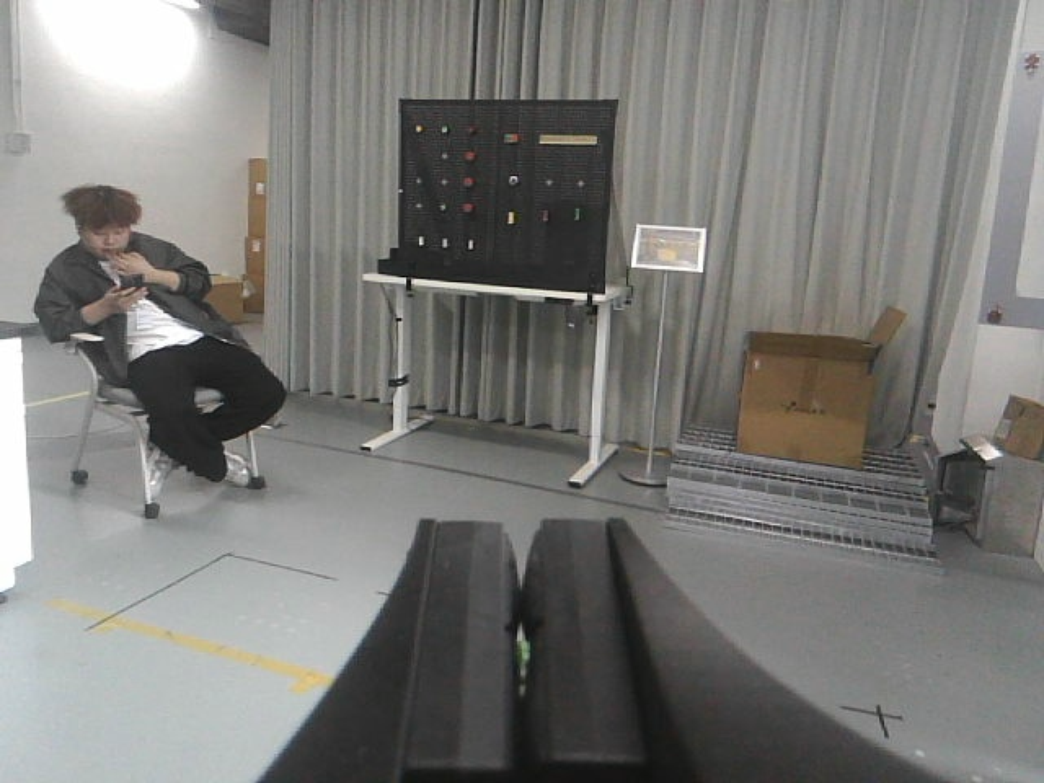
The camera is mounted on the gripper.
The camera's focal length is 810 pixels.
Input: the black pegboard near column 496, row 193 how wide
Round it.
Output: 93 centimetres
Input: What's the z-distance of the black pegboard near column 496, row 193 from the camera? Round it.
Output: 340 centimetres
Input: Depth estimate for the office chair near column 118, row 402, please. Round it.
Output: 291 centimetres
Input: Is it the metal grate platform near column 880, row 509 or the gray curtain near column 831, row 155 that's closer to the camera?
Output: The metal grate platform
